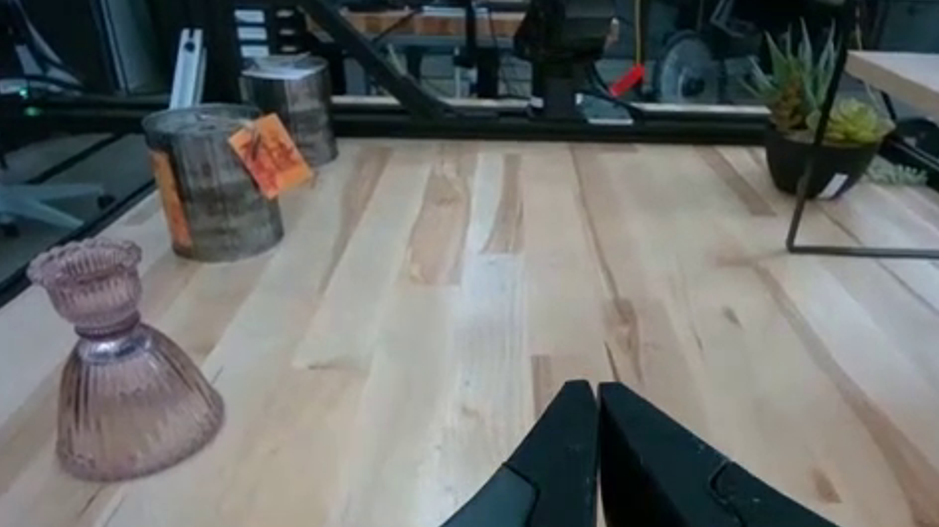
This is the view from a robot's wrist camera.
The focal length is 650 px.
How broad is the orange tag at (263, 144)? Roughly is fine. approximately 3 centimetres
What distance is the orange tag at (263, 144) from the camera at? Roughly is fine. approximately 43 centimetres
